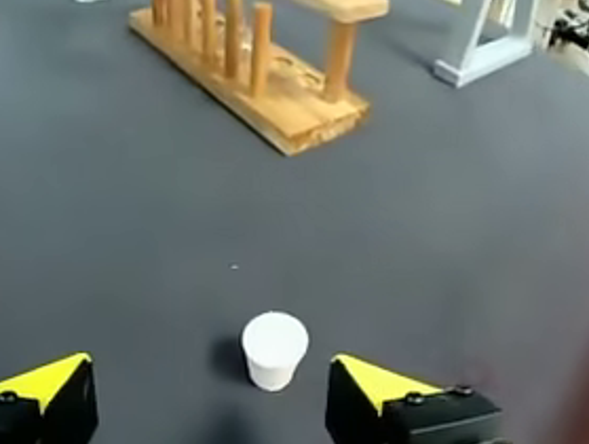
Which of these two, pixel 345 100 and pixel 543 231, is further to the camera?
pixel 345 100

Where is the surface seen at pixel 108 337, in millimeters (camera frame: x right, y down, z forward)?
(-74, 48, 165)

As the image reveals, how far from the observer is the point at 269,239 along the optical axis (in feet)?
0.686

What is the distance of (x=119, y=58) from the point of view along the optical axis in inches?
12.88

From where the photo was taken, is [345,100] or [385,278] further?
[345,100]

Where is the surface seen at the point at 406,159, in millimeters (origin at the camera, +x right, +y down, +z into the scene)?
(68, -36, 261)

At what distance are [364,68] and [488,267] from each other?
198 mm

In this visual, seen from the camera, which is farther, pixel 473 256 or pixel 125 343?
pixel 473 256

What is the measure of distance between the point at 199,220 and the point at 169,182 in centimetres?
3.3

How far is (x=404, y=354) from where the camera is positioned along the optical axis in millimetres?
174

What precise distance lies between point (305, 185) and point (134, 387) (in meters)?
0.136

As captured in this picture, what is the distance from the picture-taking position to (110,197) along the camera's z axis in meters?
0.218

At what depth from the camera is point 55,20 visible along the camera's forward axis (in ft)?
1.278

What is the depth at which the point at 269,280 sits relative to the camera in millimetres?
194

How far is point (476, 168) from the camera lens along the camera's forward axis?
0.264 metres

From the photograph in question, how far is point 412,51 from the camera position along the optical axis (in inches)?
14.71

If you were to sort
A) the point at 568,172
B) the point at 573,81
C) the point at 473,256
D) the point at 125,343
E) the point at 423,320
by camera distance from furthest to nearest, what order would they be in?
the point at 573,81
the point at 568,172
the point at 473,256
the point at 423,320
the point at 125,343

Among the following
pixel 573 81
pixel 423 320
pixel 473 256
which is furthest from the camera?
pixel 573 81

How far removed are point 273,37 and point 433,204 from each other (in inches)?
8.77

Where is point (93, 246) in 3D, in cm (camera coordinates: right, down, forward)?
(-9.4, 1.2, 19.6)

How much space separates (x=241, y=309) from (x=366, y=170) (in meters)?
0.114

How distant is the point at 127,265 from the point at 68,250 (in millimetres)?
32

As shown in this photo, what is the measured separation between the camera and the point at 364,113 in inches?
10.88
